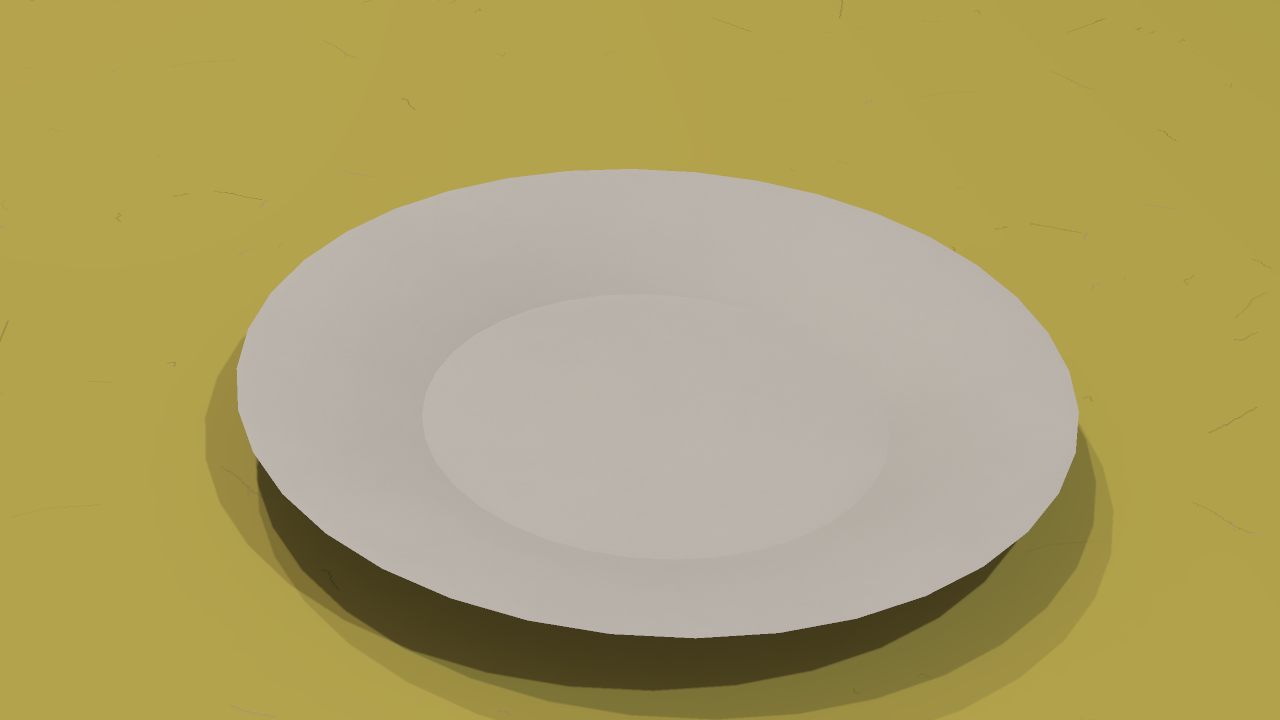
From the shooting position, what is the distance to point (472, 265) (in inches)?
21.35

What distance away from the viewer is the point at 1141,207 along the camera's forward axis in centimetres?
60.2

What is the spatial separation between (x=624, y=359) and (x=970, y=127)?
0.15 meters

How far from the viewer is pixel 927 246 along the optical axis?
0.55 m

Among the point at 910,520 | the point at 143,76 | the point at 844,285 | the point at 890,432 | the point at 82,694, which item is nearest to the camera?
the point at 82,694

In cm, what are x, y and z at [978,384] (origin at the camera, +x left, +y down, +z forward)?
(-7.1, 0.5, 50.9)

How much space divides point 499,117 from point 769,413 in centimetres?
15.1

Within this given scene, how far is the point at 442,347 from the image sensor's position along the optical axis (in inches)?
20.60

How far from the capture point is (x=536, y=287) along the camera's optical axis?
1.784 ft

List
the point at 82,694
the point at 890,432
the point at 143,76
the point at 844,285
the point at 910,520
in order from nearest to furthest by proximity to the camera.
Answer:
the point at 82,694, the point at 910,520, the point at 890,432, the point at 844,285, the point at 143,76

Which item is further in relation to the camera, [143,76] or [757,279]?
[143,76]

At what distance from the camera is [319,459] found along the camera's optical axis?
1.549 feet

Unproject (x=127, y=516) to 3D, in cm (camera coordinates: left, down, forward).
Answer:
(10.1, 3.1, 47.6)

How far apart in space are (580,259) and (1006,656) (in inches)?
5.89

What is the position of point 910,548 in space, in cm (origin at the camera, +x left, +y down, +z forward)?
(-5.1, 3.6, 45.9)

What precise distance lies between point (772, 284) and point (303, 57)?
17.0cm

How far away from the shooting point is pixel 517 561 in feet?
1.48

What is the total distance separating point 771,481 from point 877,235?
3.46 inches

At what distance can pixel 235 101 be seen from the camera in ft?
2.05

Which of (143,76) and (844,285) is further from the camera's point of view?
(143,76)

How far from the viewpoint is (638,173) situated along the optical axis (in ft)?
1.87

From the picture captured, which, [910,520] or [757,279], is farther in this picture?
[757,279]

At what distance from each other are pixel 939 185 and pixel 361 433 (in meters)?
0.19
